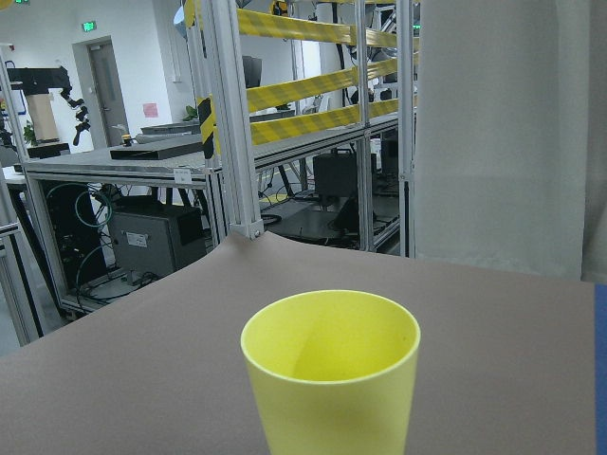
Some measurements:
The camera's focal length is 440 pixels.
1. The spot at pixel column 228, row 323 is how far from the camera in centimeters? Round it. Don't use digits.
forty centimetres
2. Along the viewing direction, how far away is the spot at pixel column 602, row 199 in centimeters? Round it. Don't use digits.
eighty-five centimetres
3. Does the spot at pixel column 329, row 37 appear deeper in the image than the spot at pixel column 397, row 290?
yes
4. Which is more close to camera, the spot at pixel column 197, row 372 or the spot at pixel column 576, row 157?
the spot at pixel column 197, row 372
5. distance the spot at pixel column 602, row 199 and the spot at pixel column 197, row 372
[centimeters] Round it. Don't use digits.
eighty-six centimetres
6. Quick one: depth of the spot at pixel column 10, row 270 in centimeters? Round it. Don't use digits.
eighty-eight centimetres
7. Could you work out the distance between the spot at pixel column 397, row 290 and the spot at pixel column 576, row 157 in centimeters? Round it. Don't use digits.
sixty-one centimetres
